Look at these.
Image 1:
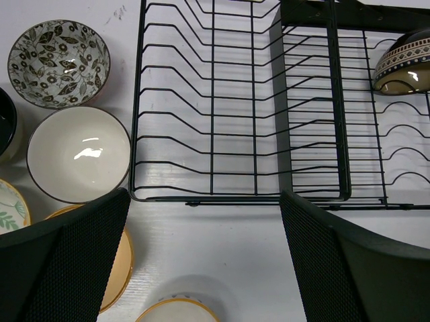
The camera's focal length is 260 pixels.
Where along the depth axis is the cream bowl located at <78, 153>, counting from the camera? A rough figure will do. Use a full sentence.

The camera sees the cream bowl located at <78, 153> at a depth of 35 cm.

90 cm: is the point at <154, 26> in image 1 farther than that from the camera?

No.

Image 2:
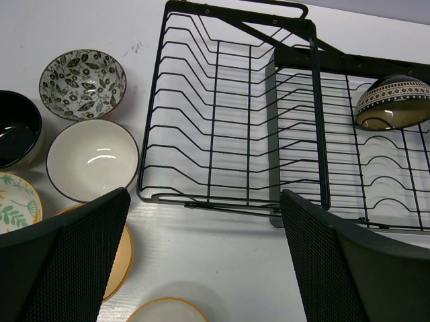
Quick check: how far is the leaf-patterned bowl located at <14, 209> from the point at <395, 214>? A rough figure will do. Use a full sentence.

The actual distance between the leaf-patterned bowl located at <14, 209> and the point at <395, 214> is close to 57 cm.

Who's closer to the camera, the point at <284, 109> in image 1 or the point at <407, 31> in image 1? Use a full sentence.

In the depth comparison of the point at <284, 109> in image 1 and the point at <407, 31> in image 1, the closer one is the point at <284, 109> in image 1.

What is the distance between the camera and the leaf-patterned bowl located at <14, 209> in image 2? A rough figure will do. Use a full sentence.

The depth at the leaf-patterned bowl located at <14, 209> in image 2 is 35 cm.

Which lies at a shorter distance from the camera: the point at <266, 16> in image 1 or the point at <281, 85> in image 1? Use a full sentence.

Out of the point at <266, 16> in image 1 and the point at <281, 85> in image 1, closest to the camera is the point at <281, 85> in image 1.

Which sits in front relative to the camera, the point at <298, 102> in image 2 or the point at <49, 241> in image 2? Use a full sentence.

Of the point at <298, 102> in image 2 and the point at <49, 241> in image 2, the shallower in depth is the point at <49, 241> in image 2.

